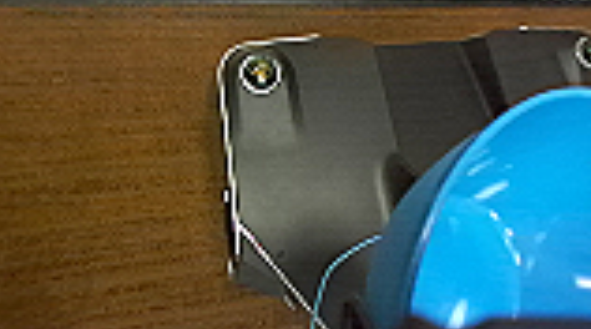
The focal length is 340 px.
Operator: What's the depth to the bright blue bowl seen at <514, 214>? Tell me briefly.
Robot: The camera is separated from the bright blue bowl seen at <514, 214> by 17.6 cm.
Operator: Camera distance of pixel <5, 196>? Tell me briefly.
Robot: The distance from the camera to pixel <5, 196> is 67.3 cm.
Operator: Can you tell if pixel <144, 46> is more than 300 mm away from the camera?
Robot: Yes
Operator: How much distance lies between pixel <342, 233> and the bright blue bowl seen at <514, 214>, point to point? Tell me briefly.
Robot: Pixel <342, 233> and the bright blue bowl seen at <514, 214> are 25.8 cm apart.
